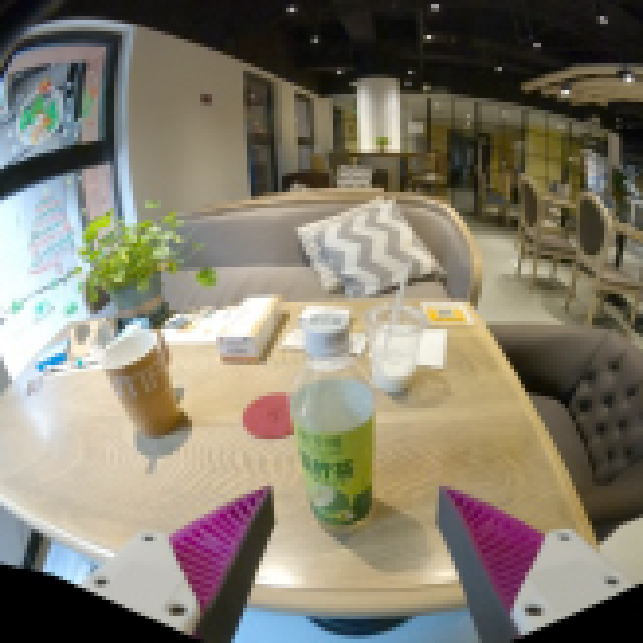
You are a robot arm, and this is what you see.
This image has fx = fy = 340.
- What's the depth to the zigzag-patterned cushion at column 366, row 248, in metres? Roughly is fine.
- 1.34 metres from the camera.
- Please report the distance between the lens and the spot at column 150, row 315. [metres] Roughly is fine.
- It's about 0.74 metres away.
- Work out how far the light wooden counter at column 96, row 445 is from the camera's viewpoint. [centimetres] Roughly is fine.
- Estimated at 41 centimetres.
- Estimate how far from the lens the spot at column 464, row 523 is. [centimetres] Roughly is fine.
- The spot at column 464, row 523 sits about 10 centimetres away.
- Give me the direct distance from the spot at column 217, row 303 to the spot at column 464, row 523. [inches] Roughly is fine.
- It's about 54 inches.
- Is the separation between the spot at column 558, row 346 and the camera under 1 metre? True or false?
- true
